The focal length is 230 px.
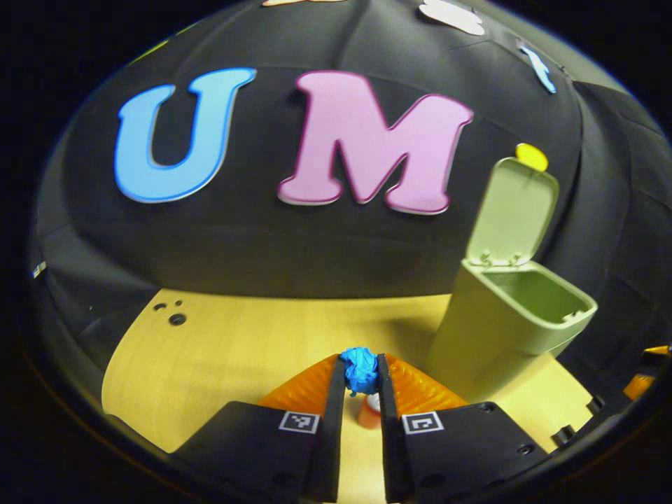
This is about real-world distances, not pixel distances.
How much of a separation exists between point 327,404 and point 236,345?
0.455 metres

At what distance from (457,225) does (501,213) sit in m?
0.215

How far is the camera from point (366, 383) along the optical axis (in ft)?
0.355

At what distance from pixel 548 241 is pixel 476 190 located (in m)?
0.523

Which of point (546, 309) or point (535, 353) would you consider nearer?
point (535, 353)

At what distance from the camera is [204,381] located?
1.042ft

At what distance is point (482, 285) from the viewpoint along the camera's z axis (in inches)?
8.97

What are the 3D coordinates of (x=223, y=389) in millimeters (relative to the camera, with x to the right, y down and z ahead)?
(-225, 291, 313)

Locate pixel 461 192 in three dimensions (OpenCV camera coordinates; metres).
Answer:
(0.279, -0.157, 0.433)

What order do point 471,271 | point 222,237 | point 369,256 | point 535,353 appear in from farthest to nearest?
point 369,256, point 222,237, point 471,271, point 535,353

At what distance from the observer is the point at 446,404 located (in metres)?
0.065

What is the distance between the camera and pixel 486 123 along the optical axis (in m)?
0.346

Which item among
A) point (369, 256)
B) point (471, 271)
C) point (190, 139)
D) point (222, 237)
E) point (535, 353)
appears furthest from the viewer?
point (369, 256)

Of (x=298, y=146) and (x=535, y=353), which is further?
(x=298, y=146)

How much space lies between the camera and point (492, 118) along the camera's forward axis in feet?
1.106

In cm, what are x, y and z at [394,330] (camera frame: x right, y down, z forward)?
(14.8, 23.1, 53.2)

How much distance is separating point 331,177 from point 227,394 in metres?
0.508

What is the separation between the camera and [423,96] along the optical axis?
1.050 feet

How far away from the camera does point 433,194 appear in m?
0.431

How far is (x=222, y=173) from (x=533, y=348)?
1.794 feet

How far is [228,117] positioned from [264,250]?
328 mm

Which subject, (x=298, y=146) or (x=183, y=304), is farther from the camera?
(x=183, y=304)

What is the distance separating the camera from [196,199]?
381 mm
